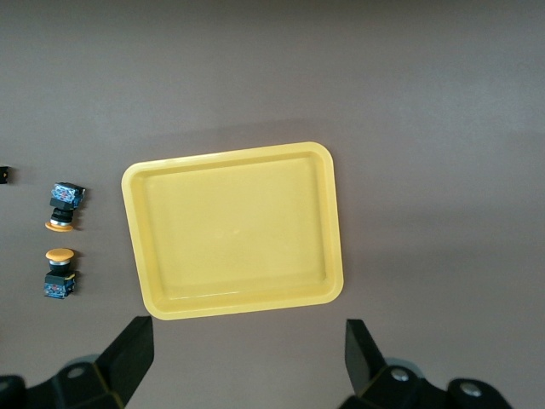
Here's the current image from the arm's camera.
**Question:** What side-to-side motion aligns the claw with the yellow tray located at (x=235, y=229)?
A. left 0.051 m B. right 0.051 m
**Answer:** A

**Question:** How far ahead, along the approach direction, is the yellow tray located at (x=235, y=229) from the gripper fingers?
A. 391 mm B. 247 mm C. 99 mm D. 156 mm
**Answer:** A

